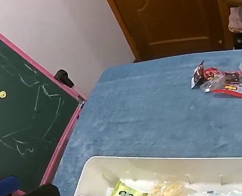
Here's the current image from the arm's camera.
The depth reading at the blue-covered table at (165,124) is 0.462 m.
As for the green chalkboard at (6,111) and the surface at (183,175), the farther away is the green chalkboard at (6,111).
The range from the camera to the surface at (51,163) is 0.787 m.
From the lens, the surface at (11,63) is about 0.799 m away.
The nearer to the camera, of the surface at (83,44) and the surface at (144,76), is the surface at (144,76).
